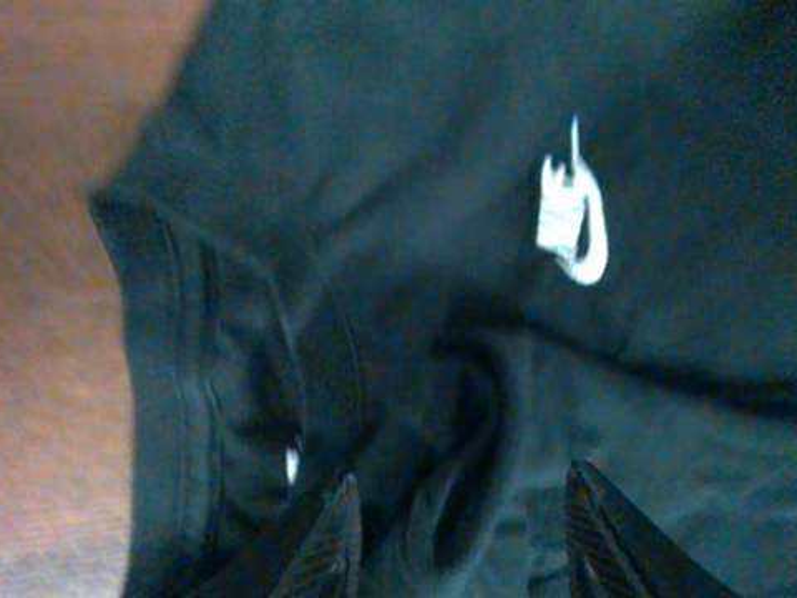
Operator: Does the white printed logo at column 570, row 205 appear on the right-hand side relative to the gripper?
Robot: yes
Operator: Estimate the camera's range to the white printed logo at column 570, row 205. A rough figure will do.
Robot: 18 centimeters
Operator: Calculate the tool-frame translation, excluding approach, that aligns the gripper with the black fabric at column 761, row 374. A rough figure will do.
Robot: 10 centimeters right and 3 centimeters down
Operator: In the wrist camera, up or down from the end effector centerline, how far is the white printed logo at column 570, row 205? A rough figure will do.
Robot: 2 centimeters up
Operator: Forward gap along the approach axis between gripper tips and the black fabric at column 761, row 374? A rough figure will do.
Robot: 8 centimeters
